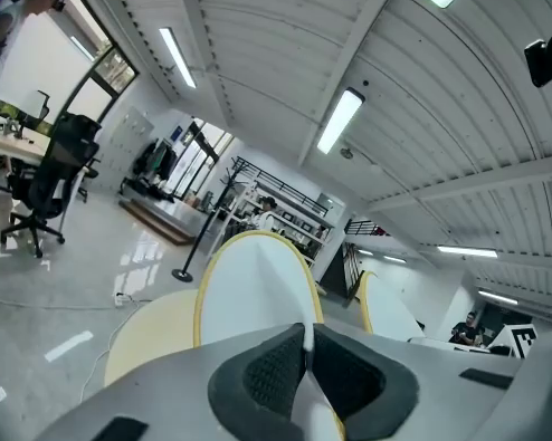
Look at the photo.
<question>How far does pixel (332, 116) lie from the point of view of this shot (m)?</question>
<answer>Approx. 1.72 metres.</answer>
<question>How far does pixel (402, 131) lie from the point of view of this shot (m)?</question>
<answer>Approx. 1.60 metres.</answer>
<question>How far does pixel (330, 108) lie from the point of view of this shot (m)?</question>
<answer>Approx. 1.89 metres.</answer>
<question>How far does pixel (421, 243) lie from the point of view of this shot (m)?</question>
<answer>Approx. 3.66 metres.</answer>
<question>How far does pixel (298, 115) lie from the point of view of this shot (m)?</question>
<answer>Approx. 2.56 metres.</answer>
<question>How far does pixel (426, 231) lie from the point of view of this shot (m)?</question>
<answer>Approx. 3.03 metres.</answer>
